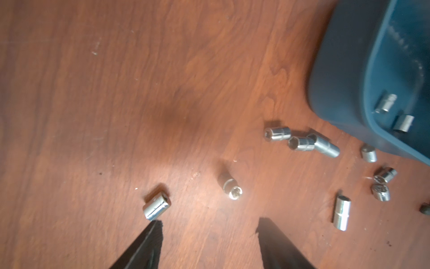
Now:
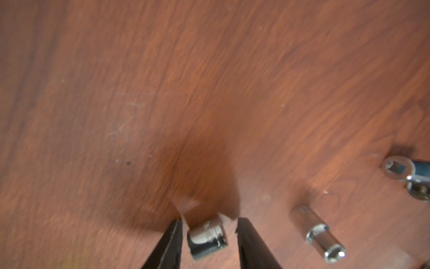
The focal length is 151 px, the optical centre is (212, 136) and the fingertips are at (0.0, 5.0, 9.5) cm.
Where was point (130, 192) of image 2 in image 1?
[106, 192]
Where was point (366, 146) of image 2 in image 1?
[248, 127]
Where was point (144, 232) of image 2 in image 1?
[121, 218]
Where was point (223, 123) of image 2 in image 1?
[153, 135]
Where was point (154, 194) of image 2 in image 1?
[121, 189]
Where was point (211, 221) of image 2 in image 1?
[156, 195]
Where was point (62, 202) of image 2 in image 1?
[63, 209]
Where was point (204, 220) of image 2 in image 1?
[153, 196]
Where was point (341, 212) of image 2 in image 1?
[253, 172]
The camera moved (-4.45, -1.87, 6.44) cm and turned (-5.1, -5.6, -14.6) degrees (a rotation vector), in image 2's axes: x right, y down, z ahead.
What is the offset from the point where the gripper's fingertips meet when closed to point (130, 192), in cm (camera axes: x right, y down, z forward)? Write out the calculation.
Match in image 1: (106, 192)
Lens distortion: small
Without the rotation = (106, 192) rotated by (5.1, 5.6, 14.6) degrees = (120, 150)
Parallax in y = 150 - 192 = -42 px
Pixels from centre = 150 - 136 = 14 px
Depth = (focal length * move down - pixels from centre * move ahead) / parallax = (151 * (-1.87) - 14 * 6.44) / (-42) = (-282.37 - 90.16) / (-42) = -372.53 / (-42) = 8.9 cm
Right of the camera: about -4.8 cm
Down from the camera: about 3.1 cm
From the fingertips = (right, down, depth) - fingertips = (-4.8, 3.1, 8.9) - (0.0, 5.0, 9.5) = (-4.8, -1.9, -0.6) cm
Between the fingers? no
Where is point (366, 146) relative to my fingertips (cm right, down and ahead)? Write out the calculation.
Match in image 1: (248, 127)
Lens distortion: small
Without the rotation = (248, 127) rotated by (5.1, 5.6, 14.6) degrees = (267, 125)
Parallax in x = 267 - 366 = -99 px
Pixels from centre = 267 - 212 = 55 px
Depth = (focal length * move right - pixels from centre * move ahead) / parallax = (151 * (-4.45) - 55 * 6.44) / (-99) = (-671.95 - 354.2) / (-99) = -1026.15 / (-99) = 10.4 cm
Right of the camera = (x - centre x) * depth / focal length = (366 - 212) * 10.4 / 151 = 10.6 cm
Down from the camera = (y - centre y) * depth / focal length = (146 - 136) * 10.4 / 151 = 0.7 cm
From the fingertips = (right, down, depth) - fingertips = (10.6, 0.7, 10.4) - (0.0, 5.0, 9.5) = (10.6, -4.3, 0.9) cm
Between the fingers? no
